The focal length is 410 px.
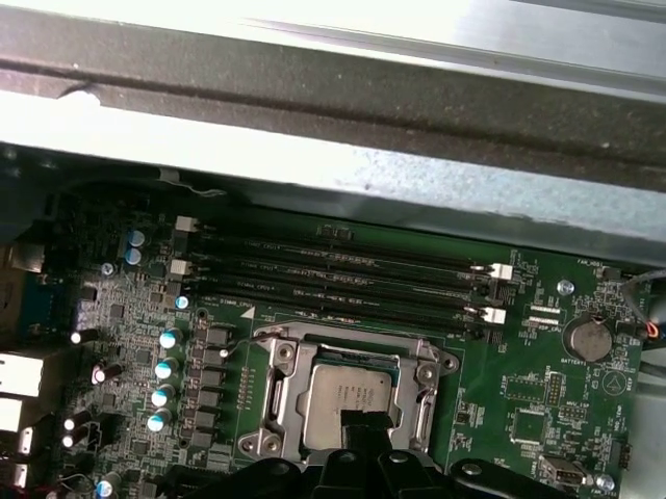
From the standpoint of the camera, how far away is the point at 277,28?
226mm

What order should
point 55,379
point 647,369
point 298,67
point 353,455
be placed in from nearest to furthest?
point 298,67 < point 353,455 < point 55,379 < point 647,369

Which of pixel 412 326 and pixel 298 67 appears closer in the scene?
pixel 298 67

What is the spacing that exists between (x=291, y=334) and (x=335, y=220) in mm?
60

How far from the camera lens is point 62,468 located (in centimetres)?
20.3

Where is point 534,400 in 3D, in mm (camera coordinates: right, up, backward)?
(101, -73, -205)

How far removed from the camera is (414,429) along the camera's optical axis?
19.9cm

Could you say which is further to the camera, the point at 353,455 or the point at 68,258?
the point at 68,258

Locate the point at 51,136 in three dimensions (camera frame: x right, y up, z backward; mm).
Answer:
(-40, 17, -57)

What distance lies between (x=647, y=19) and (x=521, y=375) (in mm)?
208

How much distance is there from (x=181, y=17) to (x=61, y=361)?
0.190 metres

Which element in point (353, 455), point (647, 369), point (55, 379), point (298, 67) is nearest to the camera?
point (298, 67)

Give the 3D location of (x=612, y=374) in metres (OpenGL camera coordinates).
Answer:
(0.141, -0.060, -0.205)

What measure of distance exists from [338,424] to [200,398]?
6.8 cm

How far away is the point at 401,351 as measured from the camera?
0.203m

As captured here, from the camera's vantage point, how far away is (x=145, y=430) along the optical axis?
0.676ft

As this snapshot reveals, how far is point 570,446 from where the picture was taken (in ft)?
0.674

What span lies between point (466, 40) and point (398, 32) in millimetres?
38

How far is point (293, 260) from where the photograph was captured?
0.668ft

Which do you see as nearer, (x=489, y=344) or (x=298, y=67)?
(x=298, y=67)

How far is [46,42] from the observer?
55 millimetres

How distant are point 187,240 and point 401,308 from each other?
10.7 centimetres

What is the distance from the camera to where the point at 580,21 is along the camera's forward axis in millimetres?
226
